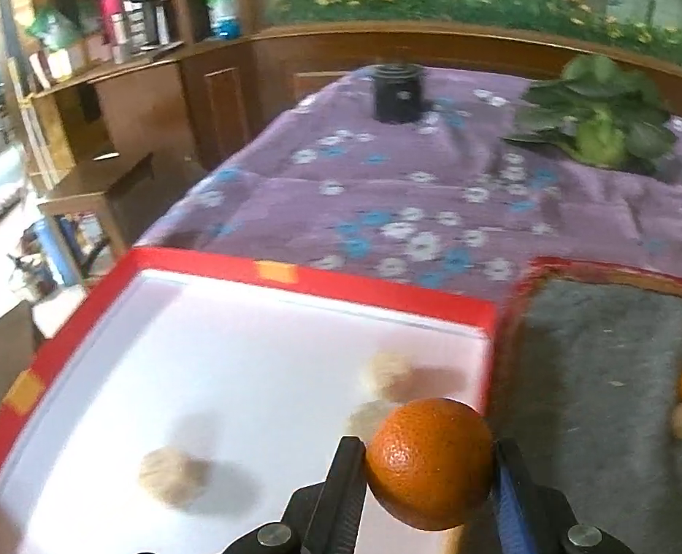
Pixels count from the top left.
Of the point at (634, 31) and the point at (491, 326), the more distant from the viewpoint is the point at (634, 31).
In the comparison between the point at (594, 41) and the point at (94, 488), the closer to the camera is the point at (94, 488).
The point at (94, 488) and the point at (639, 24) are 1.517 metres apart.
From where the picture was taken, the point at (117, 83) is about 1.351 metres away.
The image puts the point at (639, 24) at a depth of 0.963 metres.
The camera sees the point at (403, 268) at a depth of 0.305 metres.
